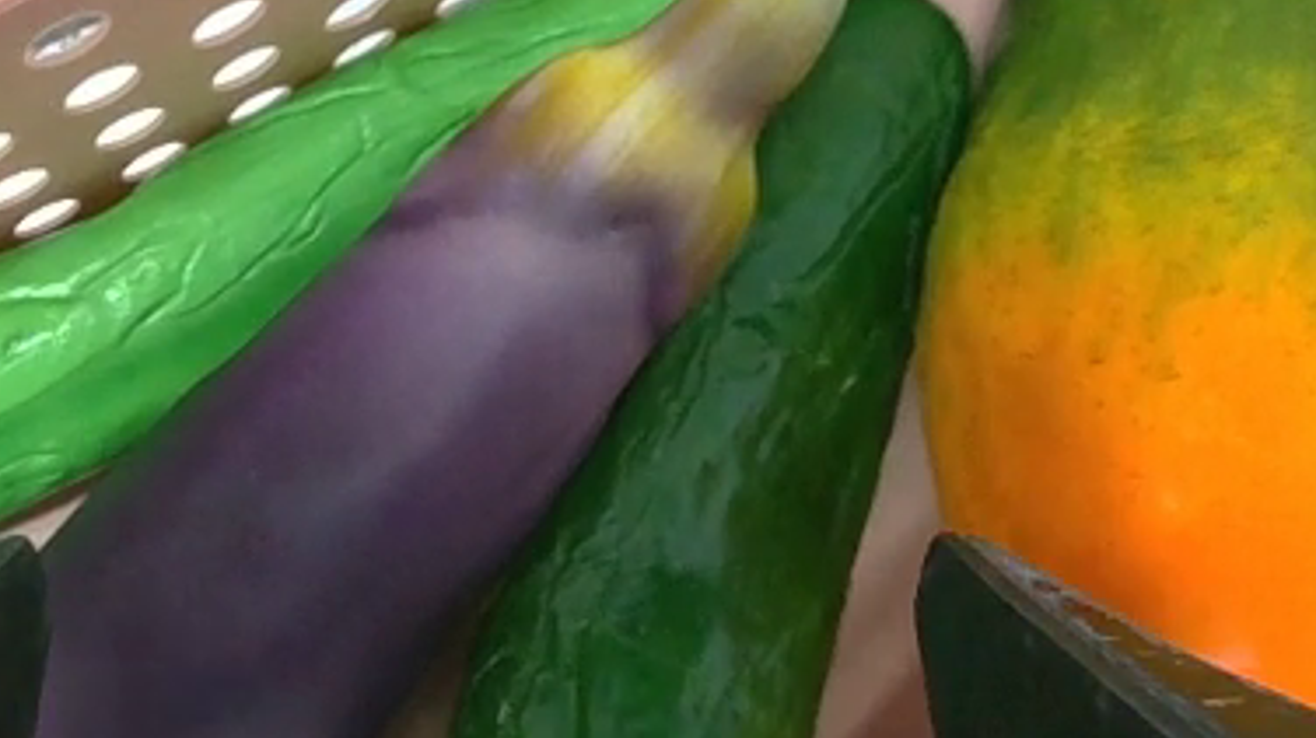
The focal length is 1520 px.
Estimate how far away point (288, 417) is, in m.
0.165
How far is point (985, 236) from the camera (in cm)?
16.1
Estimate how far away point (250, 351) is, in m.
0.173
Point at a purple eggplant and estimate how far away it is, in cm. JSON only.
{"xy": [274, 561], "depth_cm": 16.3}
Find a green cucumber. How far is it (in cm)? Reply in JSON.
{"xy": [656, 634], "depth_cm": 16.8}
